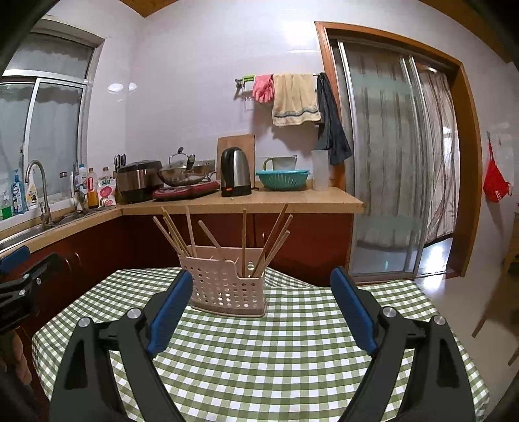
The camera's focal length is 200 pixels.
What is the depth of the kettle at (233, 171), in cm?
95.7
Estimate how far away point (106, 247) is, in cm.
76.3
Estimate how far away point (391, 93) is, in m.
1.137
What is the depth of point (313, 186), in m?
1.037
